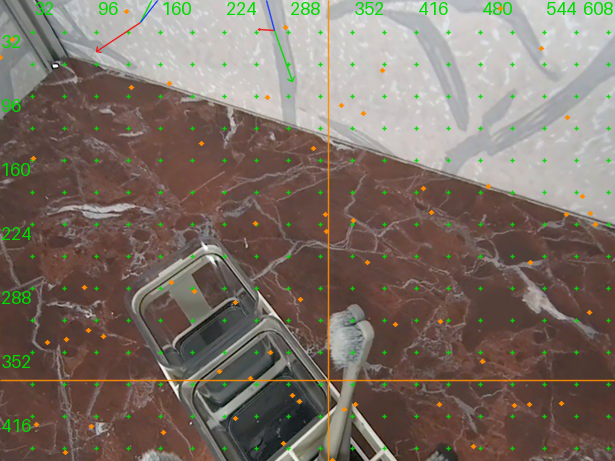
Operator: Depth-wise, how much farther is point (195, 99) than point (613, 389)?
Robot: Roughly 9.5 inches
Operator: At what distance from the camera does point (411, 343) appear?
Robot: Roughly 15.3 inches
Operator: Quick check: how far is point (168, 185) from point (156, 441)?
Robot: Roughly 10.2 inches
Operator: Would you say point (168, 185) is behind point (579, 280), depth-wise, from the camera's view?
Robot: Yes
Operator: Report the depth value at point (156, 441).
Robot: Roughly 14.4 inches
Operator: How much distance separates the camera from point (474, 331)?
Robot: Roughly 15.3 inches
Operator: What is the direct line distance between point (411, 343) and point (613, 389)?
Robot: Roughly 6.4 inches
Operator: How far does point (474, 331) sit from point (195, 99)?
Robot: Roughly 16.7 inches
